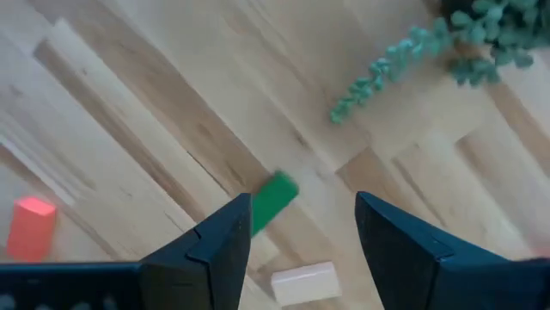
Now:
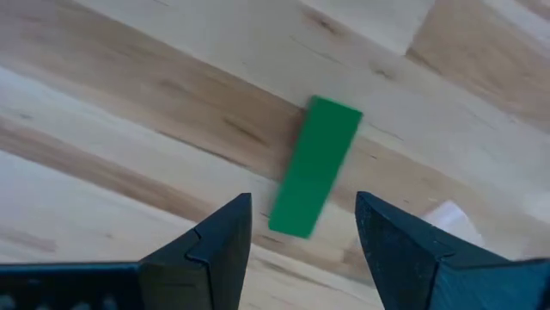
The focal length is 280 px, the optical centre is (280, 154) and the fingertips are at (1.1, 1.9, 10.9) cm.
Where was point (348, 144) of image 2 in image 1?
[285, 204]
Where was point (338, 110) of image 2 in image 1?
[286, 184]
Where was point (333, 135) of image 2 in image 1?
[279, 196]
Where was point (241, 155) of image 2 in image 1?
[227, 185]
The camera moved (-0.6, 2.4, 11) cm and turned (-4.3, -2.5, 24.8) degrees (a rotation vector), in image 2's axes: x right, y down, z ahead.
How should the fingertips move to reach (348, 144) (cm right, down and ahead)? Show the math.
Match in image 1: (285, 204)
Lens distortion: small
Without the rotation = (285, 204) rotated by (4.3, 2.5, -24.8) degrees = (313, 174)
Parallax in x = 313 − 348 = -35 px
Pixels from centre = 313 − 280 = 33 px
Depth = (focal length × move right − pixels from centre × move ahead) / parallax = (280 × (-0.6) − 33 × 11) / (-35) = (-168 − 363) / (-35) = -531 / (-35) = 15.2 cm
Right of the camera = (x − centre x) × depth / focal length = (348 − 280) × 15.2 / 280 = 3.7 cm
Down from the camera = (y − centre y) × depth / focal length = (144 − 154) × 15.2 / 280 = -0.5 cm
Offset = (right, down, depth) − fingertips = (3.7, -0.5, 15.2) − (1.1, 1.9, 10.9) = (2.6, -2.4, 4.3) cm
Between the fingers? no
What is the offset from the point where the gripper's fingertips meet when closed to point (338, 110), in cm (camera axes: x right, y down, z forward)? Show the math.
Match in image 1: (286, 184)
Lens distortion: small
Without the rotation = (286, 184) rotated by (4.3, 2.5, -24.8) degrees = (305, 156)
Parallax in y = 156 − 110 = 46 px
Pixels from centre = 156 − 154 = 2 px
Depth = (focal length × move down − pixels from centre × move ahead) / parallax = (280 × 2.4 − 2 × 11) / 46 = (672 − 22) / 46 = 650 / 46 = 14.1 cm
Right of the camera = (x − centre x) × depth / focal length = (338 − 280) × 14.1 / 280 = 2.9 cm
Down from the camera = (y − centre y) × depth / focal length = (110 − 154) × 14.1 / 280 = -2.2 cm
Offset = (right, down, depth) − fingertips = (2.9, -2.2, 14.1) − (1.1, 1.9, 10.9) = (1.8, -4.1, 3.2) cm
Between the fingers? no
